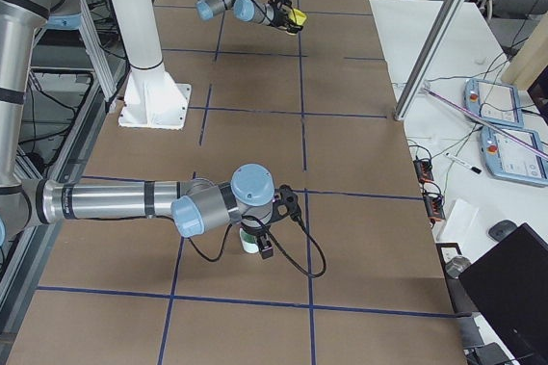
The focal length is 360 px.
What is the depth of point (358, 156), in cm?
133.7
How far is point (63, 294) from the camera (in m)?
1.027
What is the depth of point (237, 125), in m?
1.421
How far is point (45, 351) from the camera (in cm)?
93.8
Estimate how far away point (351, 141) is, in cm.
138.2
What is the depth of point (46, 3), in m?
0.560
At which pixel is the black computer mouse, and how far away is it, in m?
(502, 228), 1.237 m
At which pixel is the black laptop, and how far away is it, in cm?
(508, 287), 83.0 cm
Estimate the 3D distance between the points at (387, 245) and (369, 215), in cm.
11.8
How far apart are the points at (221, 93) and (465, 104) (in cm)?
111.1
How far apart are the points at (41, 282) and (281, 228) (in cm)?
73.9
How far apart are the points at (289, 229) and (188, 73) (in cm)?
90.6
